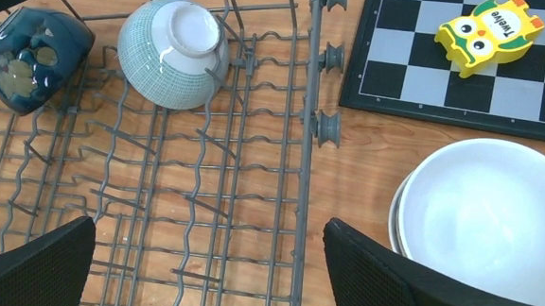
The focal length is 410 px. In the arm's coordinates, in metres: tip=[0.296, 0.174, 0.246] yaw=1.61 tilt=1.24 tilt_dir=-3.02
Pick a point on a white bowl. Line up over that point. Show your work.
White bowl: at (497, 217)
Spot straight below the gripper: (282, 285)
Gap right in the picture ≈ 0.164 m
Gap up in the picture ≈ 0.041 m
Picture right, in the arm's axes = (cos(yaw), sin(yaw)) = (cos(1.61), sin(1.61)) = (-0.039, 0.999)
Picture up, in the arm's axes = (-sin(yaw), cos(yaw)) = (-0.999, -0.039)
Move = gap right × picture right + gap up × picture up = 0.164 × (-0.039, 0.999) + 0.041 × (-0.999, -0.039) = (-0.047, 0.162) m
Goal = tip + move = (0.296, 0.174) + (-0.047, 0.162) = (0.249, 0.336) m
Distance to move = √((-0.047)² + 0.162²) = 0.169 m
Lined up already (within 0.02 m)? 0.169 ≥ 0.02, so no
